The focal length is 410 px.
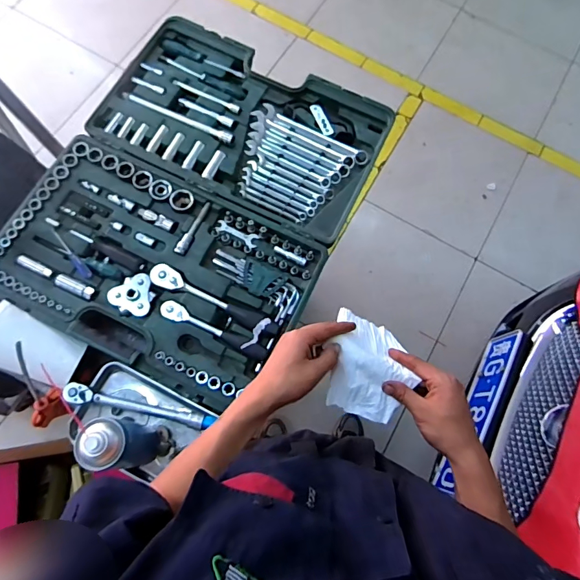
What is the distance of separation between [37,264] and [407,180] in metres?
1.497

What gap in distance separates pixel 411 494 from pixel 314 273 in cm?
41.6

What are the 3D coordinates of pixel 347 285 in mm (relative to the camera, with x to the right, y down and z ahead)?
(237, -20, 1690)

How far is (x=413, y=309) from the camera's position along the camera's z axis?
1.657 m

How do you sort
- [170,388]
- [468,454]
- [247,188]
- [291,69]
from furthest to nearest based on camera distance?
[291,69]
[247,188]
[170,388]
[468,454]

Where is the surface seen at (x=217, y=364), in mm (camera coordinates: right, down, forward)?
(-122, 125, 697)

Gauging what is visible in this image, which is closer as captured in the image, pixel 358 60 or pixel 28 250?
pixel 28 250

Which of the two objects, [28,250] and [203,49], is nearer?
[28,250]

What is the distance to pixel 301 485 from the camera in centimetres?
40.1

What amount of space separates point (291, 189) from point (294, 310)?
245 millimetres

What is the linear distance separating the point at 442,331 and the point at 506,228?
570mm

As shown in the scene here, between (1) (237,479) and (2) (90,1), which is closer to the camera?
(1) (237,479)

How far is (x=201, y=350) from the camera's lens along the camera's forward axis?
0.702 metres

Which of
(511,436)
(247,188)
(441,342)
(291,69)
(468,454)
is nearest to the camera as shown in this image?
(468,454)

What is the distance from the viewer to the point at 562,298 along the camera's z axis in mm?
1135

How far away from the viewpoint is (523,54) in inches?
77.43

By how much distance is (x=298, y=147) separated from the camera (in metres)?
0.837

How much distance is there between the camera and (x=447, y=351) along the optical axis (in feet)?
5.313

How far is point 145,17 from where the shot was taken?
6.868ft

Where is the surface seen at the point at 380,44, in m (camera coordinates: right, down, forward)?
(0.441, -1.190, 2.002)

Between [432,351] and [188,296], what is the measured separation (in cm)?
116.7

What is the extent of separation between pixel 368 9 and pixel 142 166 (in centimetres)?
175.4

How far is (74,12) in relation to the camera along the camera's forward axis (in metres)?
2.030
